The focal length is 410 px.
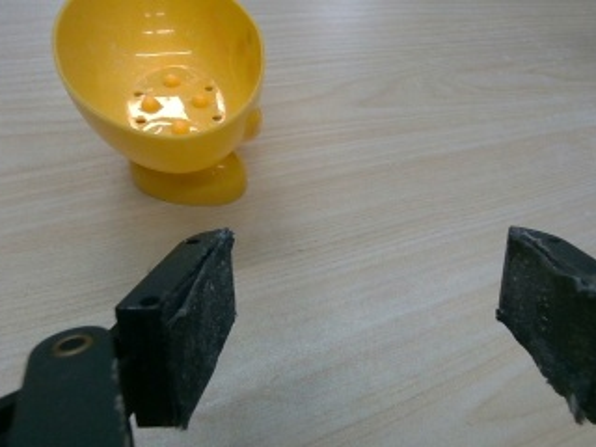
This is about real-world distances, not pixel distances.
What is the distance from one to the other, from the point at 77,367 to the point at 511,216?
198 mm

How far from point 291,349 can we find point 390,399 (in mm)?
38

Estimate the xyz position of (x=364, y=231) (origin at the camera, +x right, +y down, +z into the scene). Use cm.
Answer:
(3.0, 0.4, 18.3)

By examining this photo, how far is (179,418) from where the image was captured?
0.235 ft

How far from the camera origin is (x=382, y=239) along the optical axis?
0.596ft

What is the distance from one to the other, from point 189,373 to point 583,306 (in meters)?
0.071

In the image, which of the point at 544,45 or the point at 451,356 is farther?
the point at 544,45

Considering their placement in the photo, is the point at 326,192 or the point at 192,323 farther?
the point at 326,192

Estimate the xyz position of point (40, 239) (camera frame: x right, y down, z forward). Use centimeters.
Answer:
(-9.9, 0.6, 16.5)

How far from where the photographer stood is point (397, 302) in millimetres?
161

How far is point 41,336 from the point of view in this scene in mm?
141

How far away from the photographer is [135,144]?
13.6 centimetres

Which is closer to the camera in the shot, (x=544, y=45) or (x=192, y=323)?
(x=192, y=323)

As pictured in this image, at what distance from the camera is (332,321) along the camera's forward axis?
0.154 metres

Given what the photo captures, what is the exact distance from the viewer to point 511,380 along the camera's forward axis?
0.144 meters

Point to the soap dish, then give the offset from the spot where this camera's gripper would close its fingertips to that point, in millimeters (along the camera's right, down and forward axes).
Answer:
[161, 88], offset (-83, -70, 81)

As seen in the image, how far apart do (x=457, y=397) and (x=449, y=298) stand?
40 millimetres

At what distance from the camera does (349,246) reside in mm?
177
